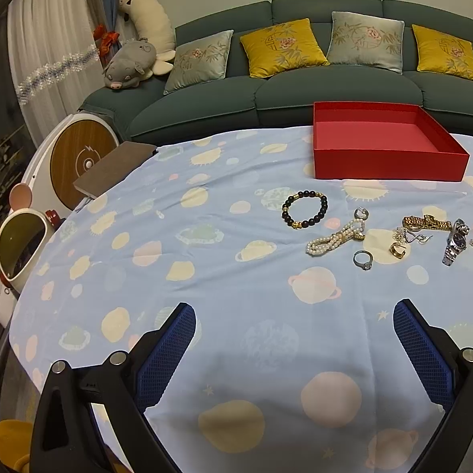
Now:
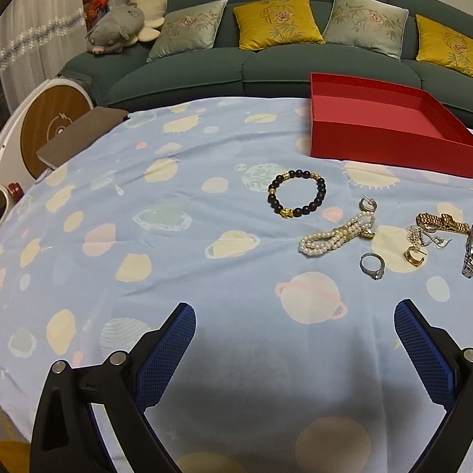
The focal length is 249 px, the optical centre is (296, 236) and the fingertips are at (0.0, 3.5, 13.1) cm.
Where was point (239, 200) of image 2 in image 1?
[260, 218]
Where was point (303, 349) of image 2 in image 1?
[308, 322]
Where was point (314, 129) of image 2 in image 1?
[316, 157]
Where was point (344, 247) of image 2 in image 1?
[341, 247]
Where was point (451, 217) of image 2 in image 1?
[433, 217]
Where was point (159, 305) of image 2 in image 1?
[200, 297]
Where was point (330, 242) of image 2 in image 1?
[329, 244]
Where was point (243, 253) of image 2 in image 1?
[263, 256]
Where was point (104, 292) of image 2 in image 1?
[154, 290]
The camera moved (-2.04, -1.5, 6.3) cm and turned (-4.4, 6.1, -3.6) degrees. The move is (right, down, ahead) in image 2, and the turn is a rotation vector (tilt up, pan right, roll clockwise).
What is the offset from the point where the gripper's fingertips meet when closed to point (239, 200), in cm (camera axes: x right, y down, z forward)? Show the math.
Same point in image 1: (260, 218)
Lens distortion: small
Corrected for the turn = (260, 218) rotated by (4.4, -6.1, 3.6) degrees = (234, 195)
Shift in x = 234 − 239 = -5 px, too small to triangulate
Depth ≈ 23.5 cm
Right of the camera = (x − centre x) × depth ÷ focal length = (239 − 296) × 23.5 ÷ 249 = -5.4 cm
Down from the camera = (y − centre y) × depth ÷ focal length = (200 − 236) × 23.5 ÷ 249 = -3.4 cm
Offset = (right, down, depth) − fingertips = (-5.4, -3.4, 23.5) − (0.0, 3.5, 13.1) = (-5.4, -6.9, 10.4) cm
If I closed now, would that point be between the fingertips? no
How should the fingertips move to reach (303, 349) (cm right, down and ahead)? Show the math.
Same point in image 1: (308, 322)
Lens distortion: too large to triangulate
Depth ≈ 14.8 cm
Right of the camera ≈ 0.5 cm
Down from the camera ≈ 7.3 cm
Offset = (right, down, depth) − fingertips = (0.5, 7.3, 14.8) − (0.0, 3.5, 13.1) = (0.5, 3.8, 1.7) cm
If I closed now, would that point be between the fingertips? no
